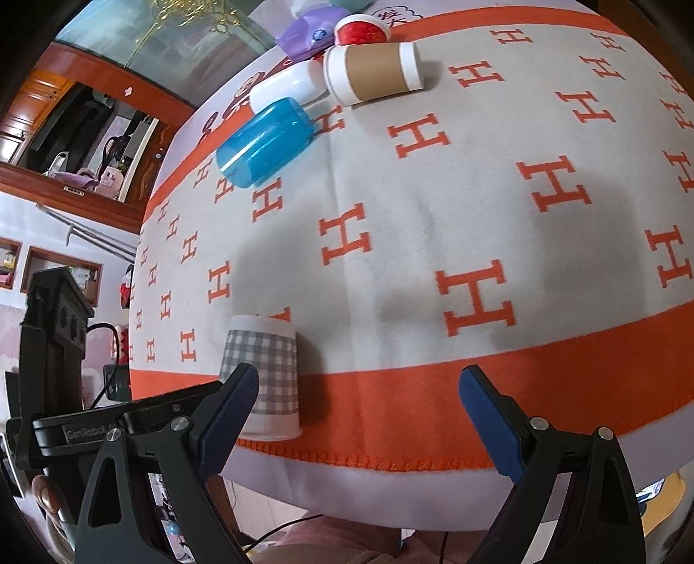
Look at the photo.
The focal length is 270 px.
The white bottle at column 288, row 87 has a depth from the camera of 9.5 in.
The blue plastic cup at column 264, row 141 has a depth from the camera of 9.2 in.
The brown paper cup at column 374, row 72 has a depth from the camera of 7.1 in.
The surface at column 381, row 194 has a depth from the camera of 8.3 in.
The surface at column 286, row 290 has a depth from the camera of 9.4 in.
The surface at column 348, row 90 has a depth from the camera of 8.0 in.
